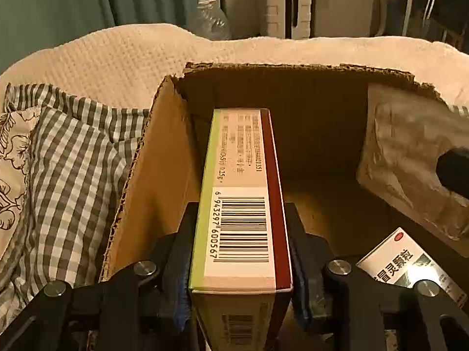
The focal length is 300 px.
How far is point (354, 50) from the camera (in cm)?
52.9
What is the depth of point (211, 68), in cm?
24.8
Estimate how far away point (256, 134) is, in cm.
13.6
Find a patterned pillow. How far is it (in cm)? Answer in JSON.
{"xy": [84, 143], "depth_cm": 35.1}
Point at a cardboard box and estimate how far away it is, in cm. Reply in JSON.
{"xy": [241, 269], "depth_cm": 8.0}
